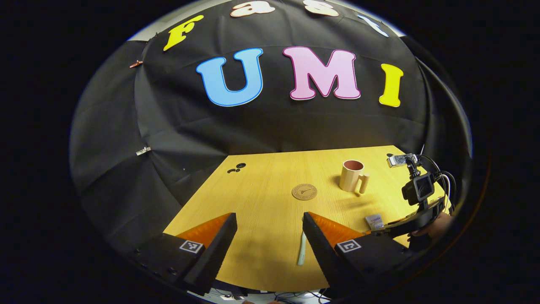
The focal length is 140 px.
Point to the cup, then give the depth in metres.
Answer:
(352, 176), 0.364 metres

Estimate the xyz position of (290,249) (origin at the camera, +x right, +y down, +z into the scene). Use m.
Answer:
(0.050, 0.255, 0.245)

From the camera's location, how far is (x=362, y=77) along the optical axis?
44.3 centimetres

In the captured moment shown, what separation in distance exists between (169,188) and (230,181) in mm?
416

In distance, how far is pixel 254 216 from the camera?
1.207ft

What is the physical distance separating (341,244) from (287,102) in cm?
61.7

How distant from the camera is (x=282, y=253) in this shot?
238mm

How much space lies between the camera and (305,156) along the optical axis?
2.268 feet

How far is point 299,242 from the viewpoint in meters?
0.26

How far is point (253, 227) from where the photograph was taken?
327mm

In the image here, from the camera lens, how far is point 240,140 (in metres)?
0.71

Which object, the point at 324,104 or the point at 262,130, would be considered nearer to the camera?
the point at 324,104

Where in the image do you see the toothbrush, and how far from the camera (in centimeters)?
[302, 249], 23.6 centimeters

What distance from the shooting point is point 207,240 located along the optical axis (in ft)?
0.26

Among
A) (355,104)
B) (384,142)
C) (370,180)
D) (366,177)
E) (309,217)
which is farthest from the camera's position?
(384,142)

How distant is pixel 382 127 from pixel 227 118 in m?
0.87

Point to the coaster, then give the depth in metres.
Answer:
(304, 191), 0.444 metres

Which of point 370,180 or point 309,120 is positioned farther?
point 309,120

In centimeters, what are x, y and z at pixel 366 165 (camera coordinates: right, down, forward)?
(45.8, 5.6, 51.9)

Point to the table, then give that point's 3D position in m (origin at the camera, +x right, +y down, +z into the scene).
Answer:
[261, 198], at (-0.027, 0.170, 0.443)

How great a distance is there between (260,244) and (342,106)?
70.8 centimetres
